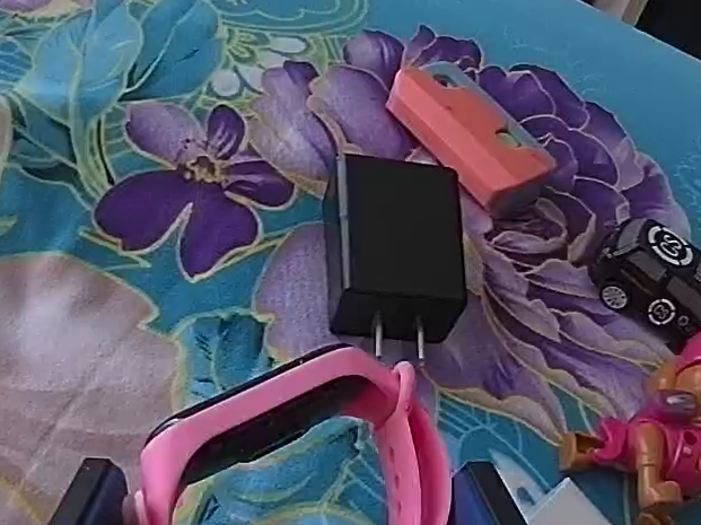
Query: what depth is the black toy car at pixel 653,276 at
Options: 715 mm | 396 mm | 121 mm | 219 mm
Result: 219 mm
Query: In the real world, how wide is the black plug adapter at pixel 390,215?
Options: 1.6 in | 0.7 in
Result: 1.6 in
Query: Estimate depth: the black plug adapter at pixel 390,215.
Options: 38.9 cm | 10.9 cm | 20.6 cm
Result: 20.6 cm
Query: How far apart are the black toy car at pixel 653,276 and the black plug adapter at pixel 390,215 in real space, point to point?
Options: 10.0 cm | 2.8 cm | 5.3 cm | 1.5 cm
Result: 10.0 cm
